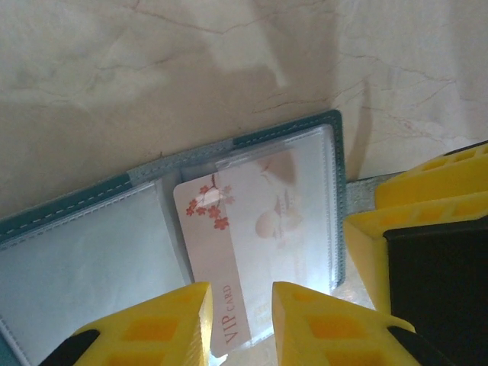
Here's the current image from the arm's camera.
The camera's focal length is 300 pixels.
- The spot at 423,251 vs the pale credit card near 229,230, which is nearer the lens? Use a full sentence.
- Weighing the spot at 423,251 against the pale credit card near 229,230 for camera distance, the nearer is the spot at 423,251.
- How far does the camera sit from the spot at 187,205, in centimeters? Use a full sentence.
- From where the picture was taken, the spot at 187,205 is about 11.1 cm away.
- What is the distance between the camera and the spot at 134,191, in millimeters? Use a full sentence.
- The range from the camera to the spot at 134,191 is 103 mm.
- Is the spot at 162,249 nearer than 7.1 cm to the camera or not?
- no
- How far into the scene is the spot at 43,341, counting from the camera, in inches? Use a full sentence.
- The spot at 43,341 lies at roughly 3.7 in from the camera.
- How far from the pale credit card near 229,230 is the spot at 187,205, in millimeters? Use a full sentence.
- distance from the spot at 187,205 to the pale credit card near 229,230 is roughly 21 mm
